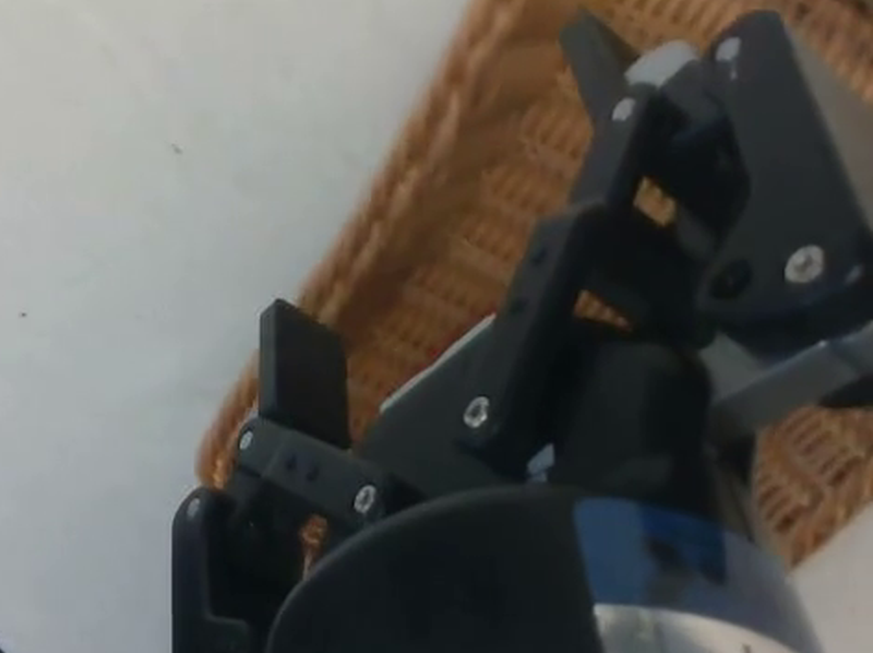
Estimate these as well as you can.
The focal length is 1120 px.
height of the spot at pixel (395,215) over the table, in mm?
62
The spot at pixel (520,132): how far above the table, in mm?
16
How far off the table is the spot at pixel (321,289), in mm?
61
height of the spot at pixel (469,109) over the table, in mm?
59
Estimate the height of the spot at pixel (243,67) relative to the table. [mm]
0
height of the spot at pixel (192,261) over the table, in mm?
0
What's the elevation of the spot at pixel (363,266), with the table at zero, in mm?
60
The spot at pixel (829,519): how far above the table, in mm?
66
